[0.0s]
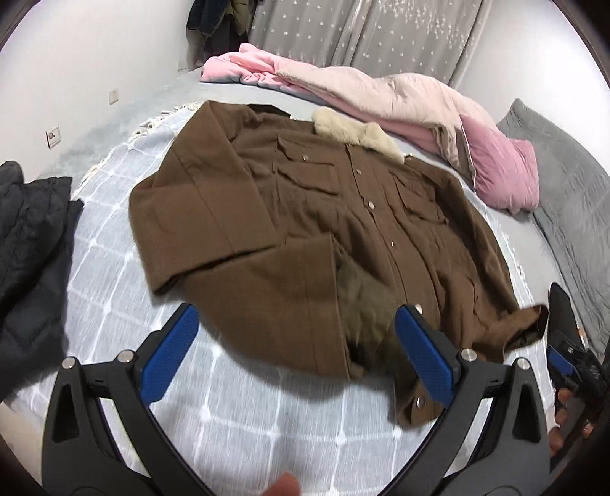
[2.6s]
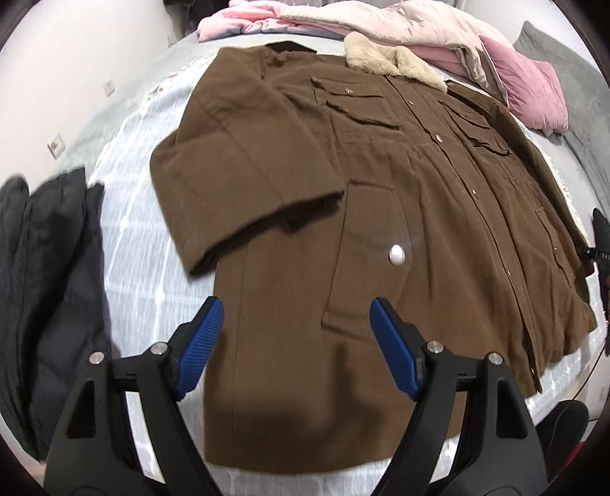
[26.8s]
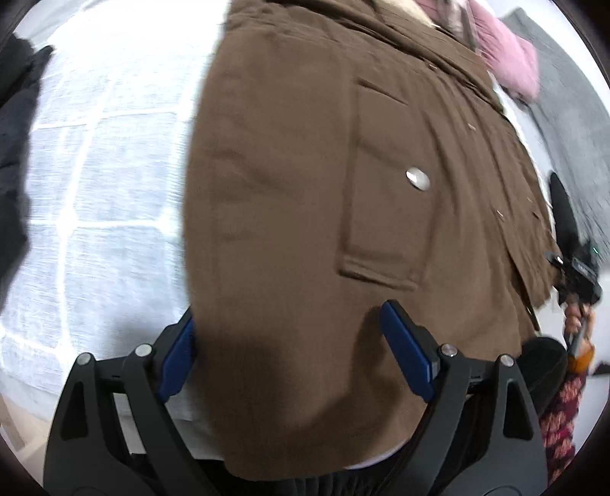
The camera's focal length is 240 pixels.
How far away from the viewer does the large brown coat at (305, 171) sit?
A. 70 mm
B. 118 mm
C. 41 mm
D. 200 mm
B.
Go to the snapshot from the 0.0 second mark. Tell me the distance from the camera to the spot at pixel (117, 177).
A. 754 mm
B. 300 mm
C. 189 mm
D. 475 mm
B.
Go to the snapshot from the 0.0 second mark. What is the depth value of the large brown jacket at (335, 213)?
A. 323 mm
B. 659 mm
A.
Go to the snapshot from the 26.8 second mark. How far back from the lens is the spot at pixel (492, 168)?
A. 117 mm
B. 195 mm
B.
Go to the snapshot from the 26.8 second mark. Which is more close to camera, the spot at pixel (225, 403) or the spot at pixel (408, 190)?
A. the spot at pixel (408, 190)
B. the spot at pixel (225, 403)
B.
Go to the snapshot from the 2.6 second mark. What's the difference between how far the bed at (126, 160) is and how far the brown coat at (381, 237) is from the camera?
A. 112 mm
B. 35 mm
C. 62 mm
C.
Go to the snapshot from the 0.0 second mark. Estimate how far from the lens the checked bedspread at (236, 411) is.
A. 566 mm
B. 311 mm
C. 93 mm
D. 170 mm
D.
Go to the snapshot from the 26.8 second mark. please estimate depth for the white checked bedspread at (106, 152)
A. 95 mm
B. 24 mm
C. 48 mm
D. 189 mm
A.
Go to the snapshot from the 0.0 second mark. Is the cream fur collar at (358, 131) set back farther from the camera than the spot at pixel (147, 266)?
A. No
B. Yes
B.
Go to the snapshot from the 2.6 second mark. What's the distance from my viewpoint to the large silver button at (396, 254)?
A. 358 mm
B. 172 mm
B.
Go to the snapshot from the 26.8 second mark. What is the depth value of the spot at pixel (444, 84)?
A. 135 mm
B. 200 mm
B.
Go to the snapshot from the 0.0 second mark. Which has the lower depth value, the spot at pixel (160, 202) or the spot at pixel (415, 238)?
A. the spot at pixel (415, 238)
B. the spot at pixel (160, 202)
B.
